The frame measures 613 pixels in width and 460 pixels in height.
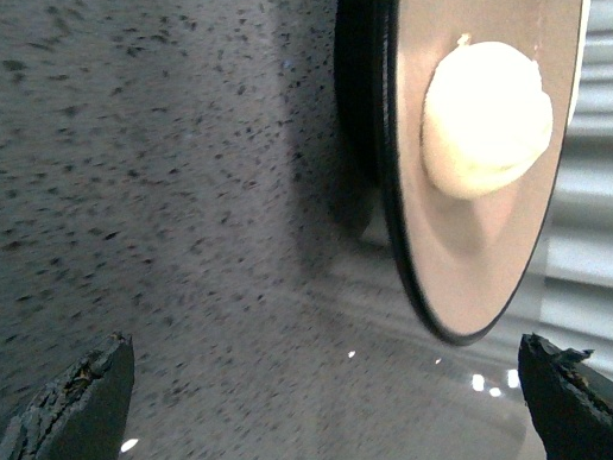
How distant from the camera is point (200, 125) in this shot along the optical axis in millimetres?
122

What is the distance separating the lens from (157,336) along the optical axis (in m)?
0.119

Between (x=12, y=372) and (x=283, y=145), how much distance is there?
0.319ft

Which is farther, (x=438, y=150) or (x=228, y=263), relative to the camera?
(x=438, y=150)

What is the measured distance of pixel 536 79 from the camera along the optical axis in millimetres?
171

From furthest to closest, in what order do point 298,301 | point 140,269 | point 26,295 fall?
point 298,301 > point 140,269 > point 26,295

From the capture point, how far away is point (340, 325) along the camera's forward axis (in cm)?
19.8

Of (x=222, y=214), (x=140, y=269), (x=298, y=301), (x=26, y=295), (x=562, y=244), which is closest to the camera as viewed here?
(x=26, y=295)

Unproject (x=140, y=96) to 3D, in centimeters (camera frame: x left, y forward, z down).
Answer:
(3.8, 10.7, -3.0)

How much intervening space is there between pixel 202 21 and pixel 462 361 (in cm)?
32.7

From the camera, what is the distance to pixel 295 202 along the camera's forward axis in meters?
0.160

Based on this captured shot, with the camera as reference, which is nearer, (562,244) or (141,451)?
(141,451)

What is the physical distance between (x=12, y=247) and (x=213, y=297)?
2.28 inches

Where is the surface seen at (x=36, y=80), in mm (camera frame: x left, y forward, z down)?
(52, 87, -29)

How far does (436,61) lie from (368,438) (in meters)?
0.180

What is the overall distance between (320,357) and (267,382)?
0.033 metres

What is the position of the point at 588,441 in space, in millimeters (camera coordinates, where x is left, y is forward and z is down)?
(-48, 82, 36)

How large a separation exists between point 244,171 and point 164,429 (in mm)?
75

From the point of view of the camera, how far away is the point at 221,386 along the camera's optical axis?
0.142 meters

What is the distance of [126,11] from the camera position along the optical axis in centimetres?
10.1

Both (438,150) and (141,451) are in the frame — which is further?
(438,150)

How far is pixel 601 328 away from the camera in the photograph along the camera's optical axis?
2.117 ft

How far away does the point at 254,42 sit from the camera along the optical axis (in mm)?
135
